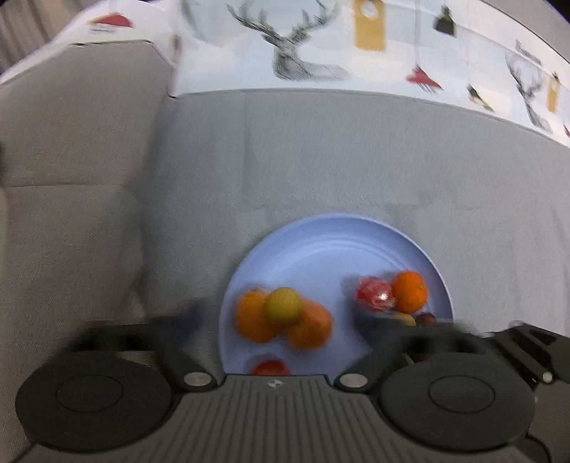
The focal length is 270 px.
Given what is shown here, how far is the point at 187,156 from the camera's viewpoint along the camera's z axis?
292 millimetres

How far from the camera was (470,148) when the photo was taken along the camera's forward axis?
31.2cm

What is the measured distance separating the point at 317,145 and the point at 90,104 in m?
0.251

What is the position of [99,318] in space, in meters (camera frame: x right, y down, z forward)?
(-0.120, 0.053, 0.142)

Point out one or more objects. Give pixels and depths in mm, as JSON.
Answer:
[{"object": "yellow-green fruit", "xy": [284, 305], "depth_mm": 178}, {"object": "raised grey cushion", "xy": [71, 178], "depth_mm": 140}, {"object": "light blue plate", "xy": [331, 246], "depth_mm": 236}]

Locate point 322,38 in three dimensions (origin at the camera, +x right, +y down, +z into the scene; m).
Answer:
(0.078, -0.355, 0.368)

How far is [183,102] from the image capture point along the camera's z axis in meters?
0.334

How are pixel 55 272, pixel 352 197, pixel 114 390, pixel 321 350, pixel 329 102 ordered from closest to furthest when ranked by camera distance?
pixel 114 390 → pixel 55 272 → pixel 321 350 → pixel 352 197 → pixel 329 102

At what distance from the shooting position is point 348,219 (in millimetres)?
233

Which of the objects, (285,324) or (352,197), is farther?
(352,197)

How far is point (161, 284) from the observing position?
227 mm

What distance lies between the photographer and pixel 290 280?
22.5 cm

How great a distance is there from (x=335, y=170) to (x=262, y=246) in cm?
13.3

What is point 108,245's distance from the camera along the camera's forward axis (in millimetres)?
158

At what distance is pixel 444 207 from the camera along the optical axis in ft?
0.881

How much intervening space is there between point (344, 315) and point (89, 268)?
0.199 metres

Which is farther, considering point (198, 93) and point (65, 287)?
point (198, 93)

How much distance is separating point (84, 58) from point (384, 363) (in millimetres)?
344
